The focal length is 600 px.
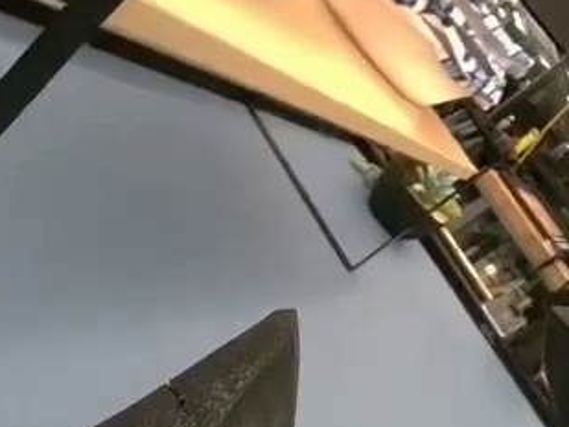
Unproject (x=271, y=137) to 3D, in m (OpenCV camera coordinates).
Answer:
(-0.009, -0.067, 0.536)

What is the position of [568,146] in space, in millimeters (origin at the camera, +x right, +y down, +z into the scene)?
(1061, -254, 2116)

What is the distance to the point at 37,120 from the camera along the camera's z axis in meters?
0.329

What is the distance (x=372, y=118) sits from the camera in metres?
0.278

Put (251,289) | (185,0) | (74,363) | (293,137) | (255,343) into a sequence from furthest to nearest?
1. (293,137)
2. (251,289)
3. (74,363)
4. (185,0)
5. (255,343)

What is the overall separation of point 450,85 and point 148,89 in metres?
0.208

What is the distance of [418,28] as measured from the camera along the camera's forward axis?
337 millimetres

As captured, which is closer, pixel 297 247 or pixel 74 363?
pixel 74 363

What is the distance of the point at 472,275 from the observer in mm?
666

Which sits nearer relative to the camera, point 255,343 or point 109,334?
point 255,343

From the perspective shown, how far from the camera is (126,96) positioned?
1.326 ft

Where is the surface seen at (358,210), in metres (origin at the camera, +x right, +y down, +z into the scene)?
(0.074, -0.003, 0.582)

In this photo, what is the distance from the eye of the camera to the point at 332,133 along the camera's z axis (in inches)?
25.78

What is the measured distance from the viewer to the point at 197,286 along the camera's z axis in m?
0.339

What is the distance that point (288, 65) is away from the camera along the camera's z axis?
22.0 cm

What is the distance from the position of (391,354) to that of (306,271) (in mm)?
97

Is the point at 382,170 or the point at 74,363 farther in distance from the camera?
the point at 382,170

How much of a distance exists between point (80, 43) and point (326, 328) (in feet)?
0.958

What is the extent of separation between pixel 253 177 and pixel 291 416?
1.228 feet

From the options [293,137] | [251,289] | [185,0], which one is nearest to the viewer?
[185,0]

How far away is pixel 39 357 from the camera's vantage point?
247mm

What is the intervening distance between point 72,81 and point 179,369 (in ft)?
0.612

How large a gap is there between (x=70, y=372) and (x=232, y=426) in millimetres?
205
